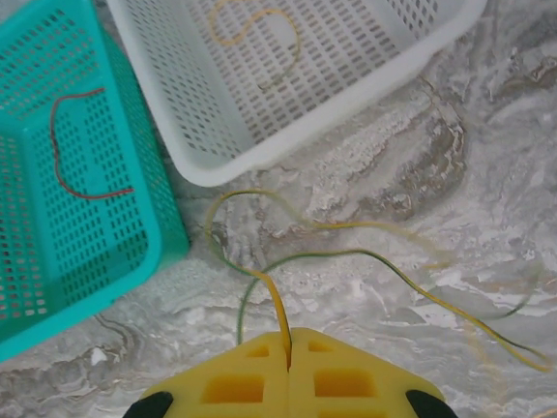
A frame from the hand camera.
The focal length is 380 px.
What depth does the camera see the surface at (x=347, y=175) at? 0.366 metres.
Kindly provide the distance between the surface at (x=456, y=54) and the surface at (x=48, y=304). 0.520 metres.
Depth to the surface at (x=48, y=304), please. 0.448 metres.
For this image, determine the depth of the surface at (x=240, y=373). 0.072 metres.
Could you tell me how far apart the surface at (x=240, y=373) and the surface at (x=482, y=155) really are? 0.326 metres.
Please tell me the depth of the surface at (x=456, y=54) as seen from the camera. 0.351 metres.
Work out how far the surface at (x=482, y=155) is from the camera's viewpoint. 0.328 metres.
